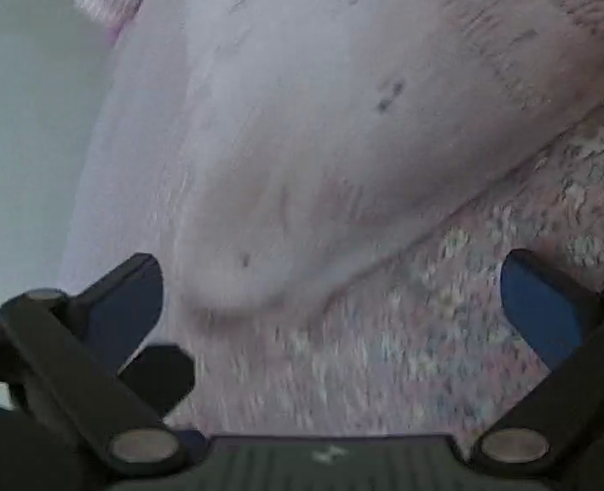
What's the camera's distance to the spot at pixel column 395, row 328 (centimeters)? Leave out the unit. 18.5
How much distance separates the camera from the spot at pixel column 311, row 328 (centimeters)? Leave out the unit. 22.8
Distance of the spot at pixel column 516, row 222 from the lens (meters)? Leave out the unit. 0.150
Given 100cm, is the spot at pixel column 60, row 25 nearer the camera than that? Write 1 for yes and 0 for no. 0
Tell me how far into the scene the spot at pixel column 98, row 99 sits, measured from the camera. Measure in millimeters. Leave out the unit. 2297
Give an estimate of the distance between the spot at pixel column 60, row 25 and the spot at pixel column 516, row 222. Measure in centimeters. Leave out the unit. 256.1
